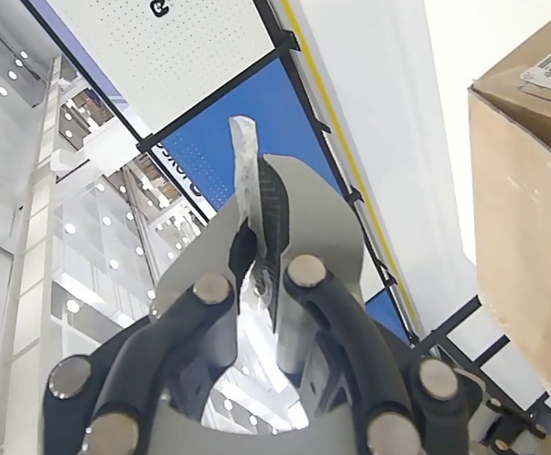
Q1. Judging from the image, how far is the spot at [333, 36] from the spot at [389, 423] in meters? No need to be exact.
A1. about 2.0 m

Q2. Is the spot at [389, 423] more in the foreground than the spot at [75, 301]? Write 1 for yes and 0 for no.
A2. 1

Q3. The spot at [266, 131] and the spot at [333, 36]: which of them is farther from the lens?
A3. the spot at [266, 131]

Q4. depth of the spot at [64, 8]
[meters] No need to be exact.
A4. about 1.6 m

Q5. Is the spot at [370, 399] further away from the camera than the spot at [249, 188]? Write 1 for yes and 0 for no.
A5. 0

